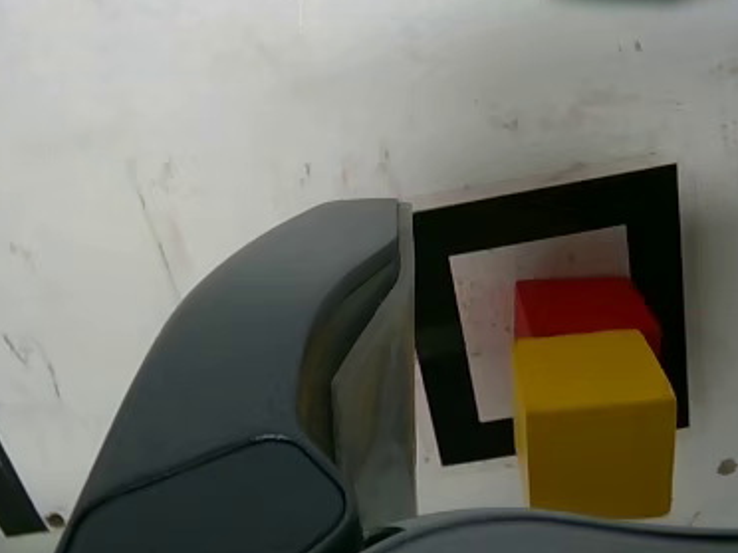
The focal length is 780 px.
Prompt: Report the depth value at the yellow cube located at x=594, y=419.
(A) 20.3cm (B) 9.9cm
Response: (A) 20.3cm

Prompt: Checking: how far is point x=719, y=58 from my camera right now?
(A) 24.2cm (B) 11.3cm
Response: (A) 24.2cm

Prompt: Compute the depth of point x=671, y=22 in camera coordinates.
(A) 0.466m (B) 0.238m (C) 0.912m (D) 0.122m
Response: (B) 0.238m

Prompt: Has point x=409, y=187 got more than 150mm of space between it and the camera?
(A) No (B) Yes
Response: (B) Yes

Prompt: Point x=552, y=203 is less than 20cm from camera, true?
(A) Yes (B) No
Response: (B) No

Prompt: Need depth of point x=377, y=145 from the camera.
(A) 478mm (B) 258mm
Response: (B) 258mm

